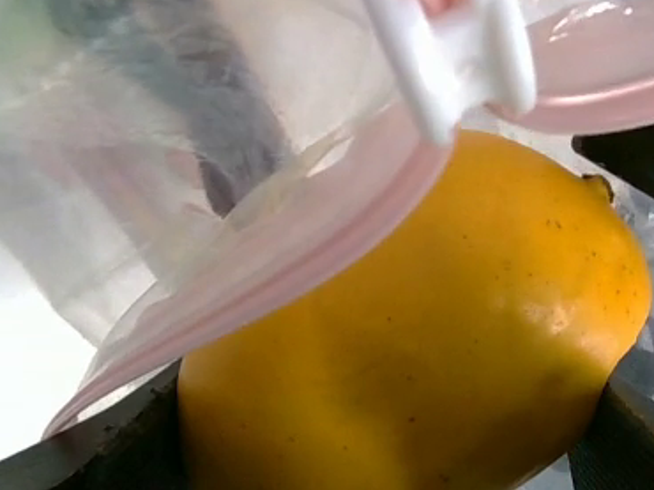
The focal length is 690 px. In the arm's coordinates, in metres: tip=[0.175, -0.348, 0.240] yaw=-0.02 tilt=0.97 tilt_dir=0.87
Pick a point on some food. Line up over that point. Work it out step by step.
Food: pixel (407, 351)
Spot straight below the gripper: (55, 252)
Error right in the picture ≈ -0.029 m (as if seen from straight overhead; perspective puts the point's pixel right of the landing spot)
Error up in the picture ≈ 0.016 m (as if seen from straight overhead; perspective puts the point's pixel below the landing spot)
Picture right, in the arm's axes = (cos(yaw), sin(yaw)) = (cos(-0.02), sin(-0.02)) = (1.000, -0.020)
Picture up, in the arm's axes = (-sin(yaw), cos(yaw)) = (0.020, 1.000)
Move = error right · picture right + error up · picture up = -0.029 · (1.000, -0.020) + 0.016 · (0.020, 1.000) = (-0.029, 0.017) m
New position = tip + move = (0.175, -0.348) + (-0.029, 0.017) = (0.146, -0.331) m
Length of the move = √((-0.029)² + 0.017²) = 0.034 m
Lined up already (within 0.02 m)? 0.034 ≥ 0.02, so no
